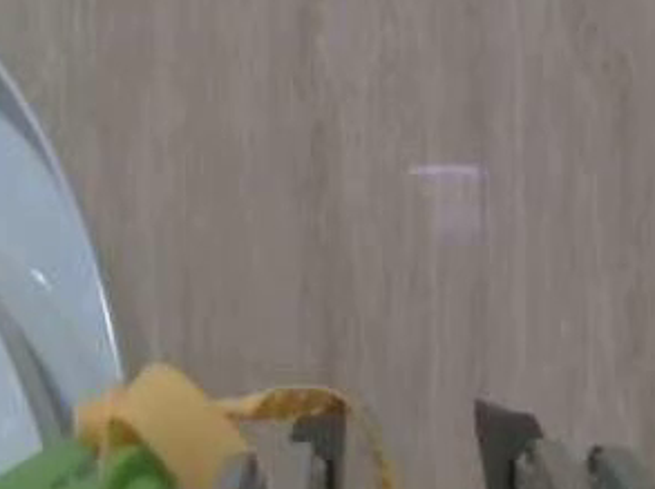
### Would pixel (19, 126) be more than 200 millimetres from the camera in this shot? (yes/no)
yes

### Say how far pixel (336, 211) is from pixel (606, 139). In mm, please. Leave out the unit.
184

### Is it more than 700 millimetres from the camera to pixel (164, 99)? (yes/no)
no

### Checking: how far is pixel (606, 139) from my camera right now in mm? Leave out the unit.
462

